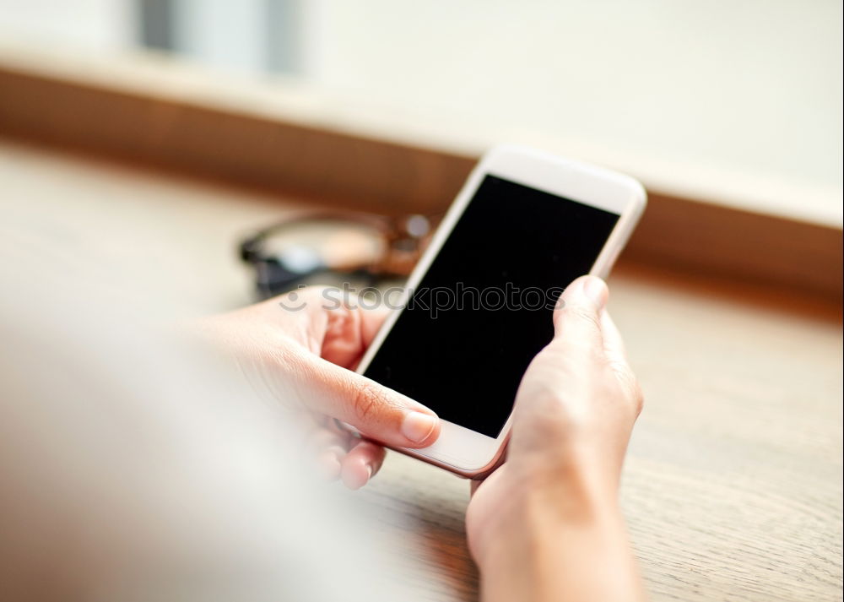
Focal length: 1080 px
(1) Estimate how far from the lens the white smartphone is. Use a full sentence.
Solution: The camera is separated from the white smartphone by 42.1 centimetres.
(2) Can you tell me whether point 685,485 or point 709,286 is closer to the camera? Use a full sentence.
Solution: Between point 685,485 and point 709,286, the lens is nearest to point 685,485.
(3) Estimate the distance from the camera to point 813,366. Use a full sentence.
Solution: In camera coordinates, point 813,366 has a depth of 47.6 centimetres.
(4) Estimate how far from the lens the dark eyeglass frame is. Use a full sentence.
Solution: The depth at the dark eyeglass frame is 53.3 centimetres.
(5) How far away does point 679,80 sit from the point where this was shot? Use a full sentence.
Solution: Point 679,80 appears at a camera distance of 54.7 centimetres.
